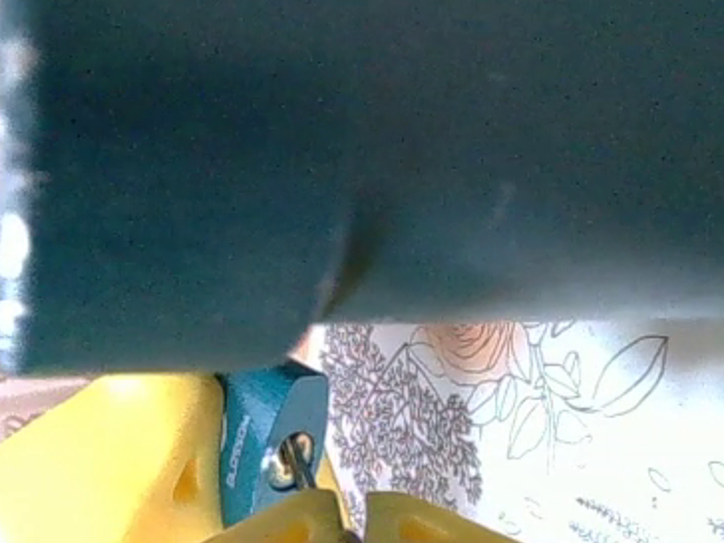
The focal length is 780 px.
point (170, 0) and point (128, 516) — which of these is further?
point (128, 516)

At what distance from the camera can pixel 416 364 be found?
18.5 centimetres

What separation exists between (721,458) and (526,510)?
0.166ft

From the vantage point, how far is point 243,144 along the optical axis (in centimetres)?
4.2

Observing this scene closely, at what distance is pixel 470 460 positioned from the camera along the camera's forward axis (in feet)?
0.548

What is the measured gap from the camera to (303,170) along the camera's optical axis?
4.3 centimetres

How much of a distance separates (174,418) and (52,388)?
63.2cm

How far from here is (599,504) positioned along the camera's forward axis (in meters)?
0.132

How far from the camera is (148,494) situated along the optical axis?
0.099 m

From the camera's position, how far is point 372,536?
8.0 cm

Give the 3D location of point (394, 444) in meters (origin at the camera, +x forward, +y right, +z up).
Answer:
(0.200, 0.008, -0.044)

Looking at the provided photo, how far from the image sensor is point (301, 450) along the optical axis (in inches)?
4.33

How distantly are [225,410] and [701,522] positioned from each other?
69 mm

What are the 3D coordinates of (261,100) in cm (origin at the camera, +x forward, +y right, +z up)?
(4.2, -0.6, 0.9)

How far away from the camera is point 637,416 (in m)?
0.122

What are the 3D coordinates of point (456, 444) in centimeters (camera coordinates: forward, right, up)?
(17.1, 2.0, -3.7)

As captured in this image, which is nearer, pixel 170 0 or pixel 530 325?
pixel 170 0

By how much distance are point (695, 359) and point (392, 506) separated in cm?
5.1

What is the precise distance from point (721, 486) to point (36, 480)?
93 mm

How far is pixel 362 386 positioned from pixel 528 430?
7.3cm

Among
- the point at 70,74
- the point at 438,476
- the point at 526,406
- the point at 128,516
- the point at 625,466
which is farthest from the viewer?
the point at 438,476

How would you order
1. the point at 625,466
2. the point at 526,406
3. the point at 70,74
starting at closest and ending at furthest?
the point at 70,74 < the point at 625,466 < the point at 526,406

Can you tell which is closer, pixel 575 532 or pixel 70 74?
pixel 70 74
